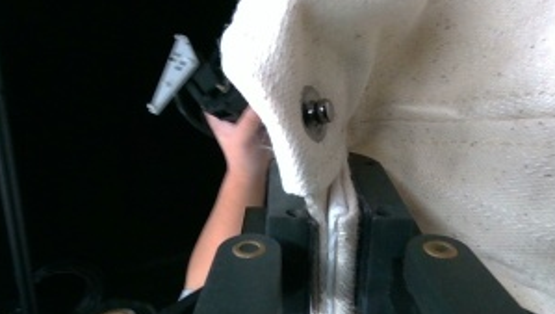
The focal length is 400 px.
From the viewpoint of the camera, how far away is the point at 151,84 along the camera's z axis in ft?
4.010

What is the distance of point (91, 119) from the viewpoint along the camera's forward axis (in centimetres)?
117.2

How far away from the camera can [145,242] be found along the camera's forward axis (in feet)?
4.593

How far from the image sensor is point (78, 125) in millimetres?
1160

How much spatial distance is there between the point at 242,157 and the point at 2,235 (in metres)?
1.027

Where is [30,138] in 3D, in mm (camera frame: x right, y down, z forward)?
(-673, -50, 1107)

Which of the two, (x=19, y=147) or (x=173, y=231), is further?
(x=173, y=231)

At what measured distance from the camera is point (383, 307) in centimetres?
8.1

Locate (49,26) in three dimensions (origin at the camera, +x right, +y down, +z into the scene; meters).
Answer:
(-0.587, -0.334, 1.045)

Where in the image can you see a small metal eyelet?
(318, 110)

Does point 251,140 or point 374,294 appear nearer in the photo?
point 374,294

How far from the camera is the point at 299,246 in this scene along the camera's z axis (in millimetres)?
81

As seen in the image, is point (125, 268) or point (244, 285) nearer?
point (244, 285)

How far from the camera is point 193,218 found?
4.810 feet

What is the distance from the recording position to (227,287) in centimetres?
6.3

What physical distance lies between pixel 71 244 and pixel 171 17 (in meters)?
0.766

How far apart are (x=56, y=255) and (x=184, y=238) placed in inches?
16.19

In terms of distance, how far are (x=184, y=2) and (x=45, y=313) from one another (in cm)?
105.3
